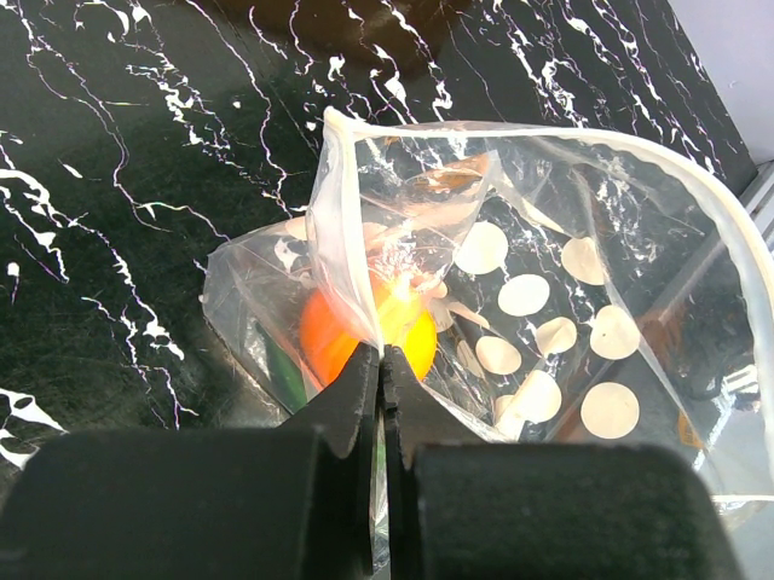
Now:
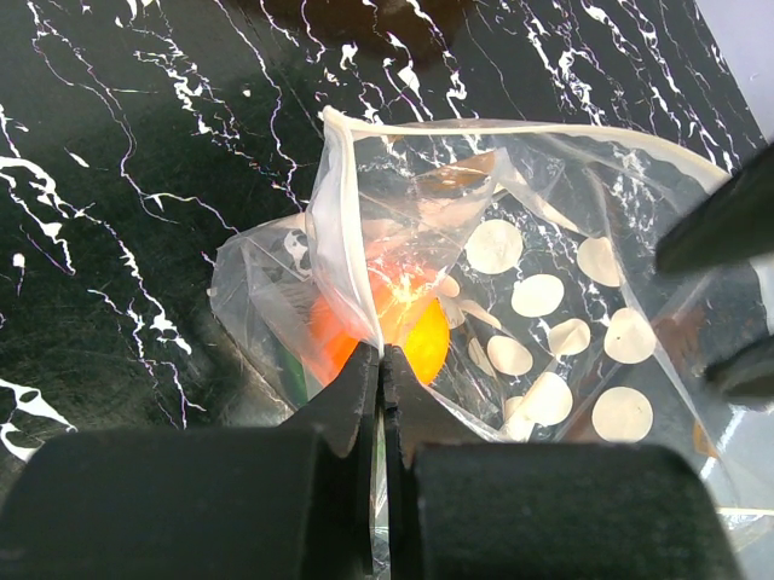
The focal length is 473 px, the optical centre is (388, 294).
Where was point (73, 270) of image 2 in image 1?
[66, 278]
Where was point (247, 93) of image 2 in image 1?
[237, 105]
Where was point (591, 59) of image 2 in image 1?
[574, 69]
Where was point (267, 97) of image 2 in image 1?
[257, 108]
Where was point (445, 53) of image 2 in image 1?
[431, 64]
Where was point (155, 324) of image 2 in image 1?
[148, 330]
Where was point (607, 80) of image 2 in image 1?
[590, 88]
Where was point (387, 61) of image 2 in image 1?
[374, 72]
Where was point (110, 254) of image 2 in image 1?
[103, 262]
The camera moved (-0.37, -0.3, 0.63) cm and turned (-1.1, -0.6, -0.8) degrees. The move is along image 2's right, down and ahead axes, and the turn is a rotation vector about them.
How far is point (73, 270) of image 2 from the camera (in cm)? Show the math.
Match in image 1: (66, 278)
Lens distortion: small
Without the rotation = (66, 278) rotated by (1.1, 0.6, 0.8) degrees = (73, 265)
Disparity in y = 265 - 270 = -5 px, too small to triangulate
Estimated depth ≈ 23.6 cm
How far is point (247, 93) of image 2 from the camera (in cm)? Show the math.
Match in image 1: (237, 105)
Lens distortion: small
Without the rotation = (237, 105) rotated by (1.1, 0.6, 0.8) degrees = (244, 93)
Disparity in x = 244 - 247 = -3 px, too small to triangulate
Estimated depth ≈ 28.9 cm
